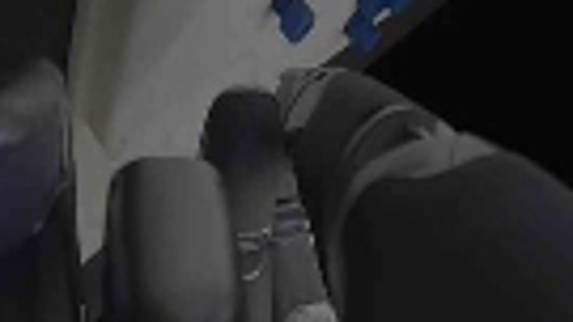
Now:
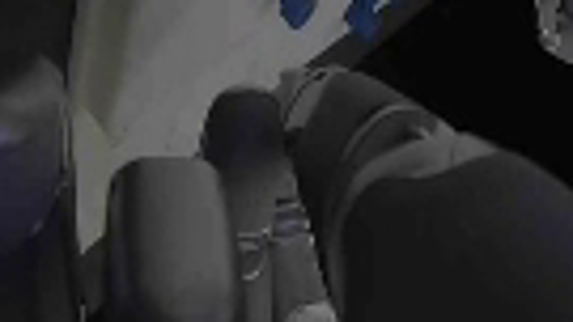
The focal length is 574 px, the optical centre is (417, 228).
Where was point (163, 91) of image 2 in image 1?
[161, 104]
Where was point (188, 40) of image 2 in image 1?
[187, 53]
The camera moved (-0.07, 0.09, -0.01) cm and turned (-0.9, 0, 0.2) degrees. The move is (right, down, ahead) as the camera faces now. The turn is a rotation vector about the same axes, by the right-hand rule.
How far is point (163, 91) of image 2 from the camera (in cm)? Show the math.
Same point in image 1: (161, 104)
Lens distortion: too large to triangulate
Estimated depth ≈ 17.6 cm
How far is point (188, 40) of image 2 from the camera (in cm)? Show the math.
Same point in image 1: (187, 53)
Lens distortion: too large to triangulate
Estimated depth ≈ 16.4 cm
